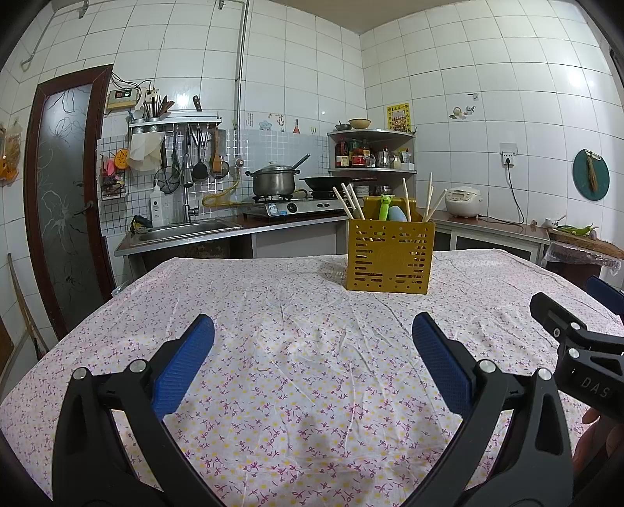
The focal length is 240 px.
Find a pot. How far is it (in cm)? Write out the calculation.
Position in the image: (276, 178)
Edge pixels: (277, 163), (284, 195)
Apparent size = sqrt((284 - 277)^2 + (195 - 163)^2) = 33 px
Physical size ≈ 18.2 cm
Distance from the camera = focal length * physical size / apparent size = 240 * 18.2 / 33 = 132.4 cm
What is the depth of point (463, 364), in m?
0.06
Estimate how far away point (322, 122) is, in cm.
182.4
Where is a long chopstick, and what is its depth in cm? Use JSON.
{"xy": [408, 210], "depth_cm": 42.8}
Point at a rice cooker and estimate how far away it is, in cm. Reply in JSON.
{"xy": [462, 201], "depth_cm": 125.8}
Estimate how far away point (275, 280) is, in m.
0.46
